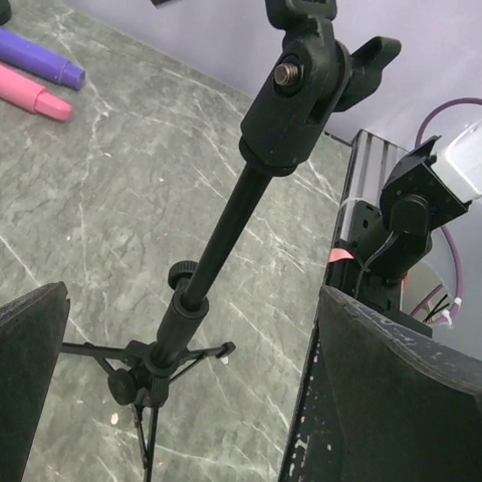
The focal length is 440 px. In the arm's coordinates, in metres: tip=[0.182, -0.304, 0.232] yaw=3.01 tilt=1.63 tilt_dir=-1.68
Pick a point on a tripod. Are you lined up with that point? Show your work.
Tripod: pixel (323, 79)
Going straight down, the gripper lands at: (112, 468)
Offset right in the picture: about 0.016 m
Offset up in the picture: about 0.021 m
Picture right, in the arm's axes = (cos(yaw), sin(yaw)) = (cos(3.01), sin(3.01)) = (-0.991, 0.131)
Picture up, in the arm's axes = (-sin(yaw), cos(yaw)) = (-0.131, -0.991)
Move = offset right * picture right + offset up * picture up = 0.016 * (-0.991, 0.131) + 0.021 * (-0.131, -0.991) = (-0.019, -0.019) m
Target = tip + move = (0.182, -0.304) + (-0.019, -0.019) = (0.163, -0.323) m
Length of the move = sqrt((-0.019)^2 + (-0.019)^2) = 0.027 m
Lined up (within 0.02 m)? 0.027 >= 0.02, so no
